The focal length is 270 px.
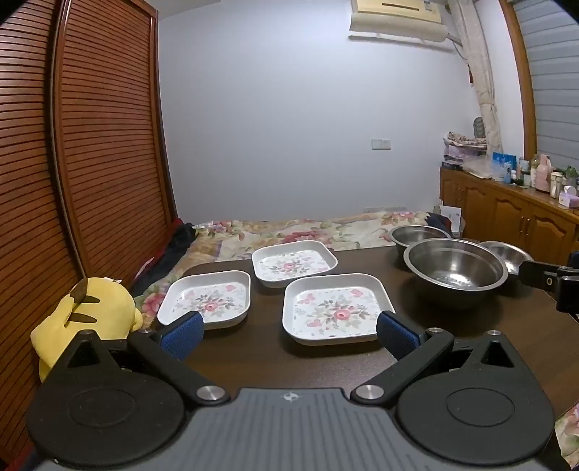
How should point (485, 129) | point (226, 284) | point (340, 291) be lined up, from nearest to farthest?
point (340, 291) → point (226, 284) → point (485, 129)

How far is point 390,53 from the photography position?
1.779 m

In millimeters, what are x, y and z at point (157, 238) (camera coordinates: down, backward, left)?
(-65, -1251, 689)

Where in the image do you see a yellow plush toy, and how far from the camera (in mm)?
(87, 315), 551 mm

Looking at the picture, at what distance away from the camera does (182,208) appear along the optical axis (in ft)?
7.721

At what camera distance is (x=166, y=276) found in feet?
3.216

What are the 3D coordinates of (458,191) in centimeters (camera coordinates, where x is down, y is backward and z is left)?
(-49.6, -190.9, -137.9)

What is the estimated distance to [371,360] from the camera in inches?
11.43

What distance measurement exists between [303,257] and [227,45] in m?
2.232

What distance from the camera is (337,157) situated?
2.175 m

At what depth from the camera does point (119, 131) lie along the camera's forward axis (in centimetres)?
87.7

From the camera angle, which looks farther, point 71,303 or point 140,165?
point 140,165

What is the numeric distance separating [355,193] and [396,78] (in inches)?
44.93

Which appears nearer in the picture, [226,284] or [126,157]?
[226,284]

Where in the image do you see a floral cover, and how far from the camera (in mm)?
(308, 228), 1522 mm

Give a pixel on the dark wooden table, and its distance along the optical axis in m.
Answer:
(261, 355), 0.317 m

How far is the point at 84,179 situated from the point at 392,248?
0.968m

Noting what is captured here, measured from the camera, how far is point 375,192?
228.8 centimetres

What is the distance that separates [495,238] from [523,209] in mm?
362

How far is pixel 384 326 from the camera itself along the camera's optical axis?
4.60 inches
